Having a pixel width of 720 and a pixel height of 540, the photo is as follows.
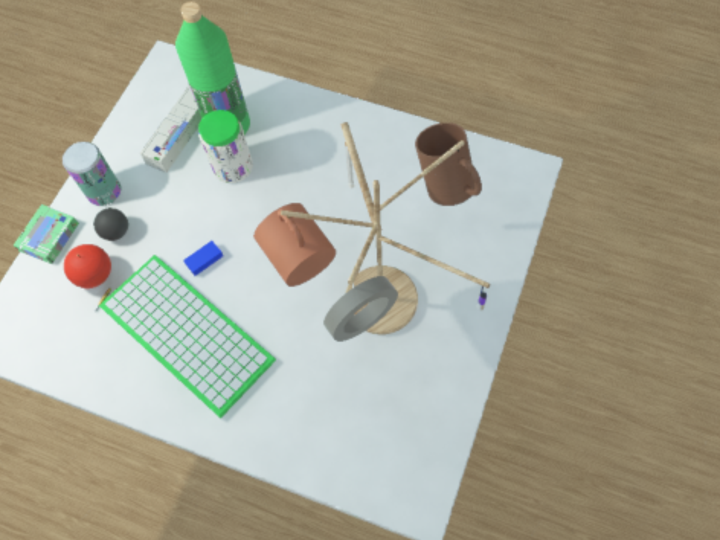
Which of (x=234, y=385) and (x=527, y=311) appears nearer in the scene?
(x=234, y=385)

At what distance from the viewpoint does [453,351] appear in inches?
50.81

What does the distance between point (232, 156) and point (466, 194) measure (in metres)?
0.465

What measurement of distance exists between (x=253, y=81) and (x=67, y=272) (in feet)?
1.745

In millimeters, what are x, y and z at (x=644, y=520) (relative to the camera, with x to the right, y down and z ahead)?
(701, 618, 1886)

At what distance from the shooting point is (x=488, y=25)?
8.457 ft

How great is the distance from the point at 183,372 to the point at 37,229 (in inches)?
15.55

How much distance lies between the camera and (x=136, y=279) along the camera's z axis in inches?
53.30

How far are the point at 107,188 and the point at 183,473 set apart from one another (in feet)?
2.913

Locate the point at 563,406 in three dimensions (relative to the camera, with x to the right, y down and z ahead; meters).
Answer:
(0.537, 0.359, 2.014)

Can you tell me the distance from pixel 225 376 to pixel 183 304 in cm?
15.2

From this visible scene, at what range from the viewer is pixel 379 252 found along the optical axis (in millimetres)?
1154

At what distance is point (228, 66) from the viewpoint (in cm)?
132.5

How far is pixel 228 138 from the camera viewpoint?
133.0 centimetres

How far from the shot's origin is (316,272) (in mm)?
1155

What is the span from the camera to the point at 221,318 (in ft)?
4.329

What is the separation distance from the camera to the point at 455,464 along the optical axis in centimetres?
121.2

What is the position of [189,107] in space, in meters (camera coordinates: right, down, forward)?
(-0.328, -0.314, 1.479)

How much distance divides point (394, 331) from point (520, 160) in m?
0.423
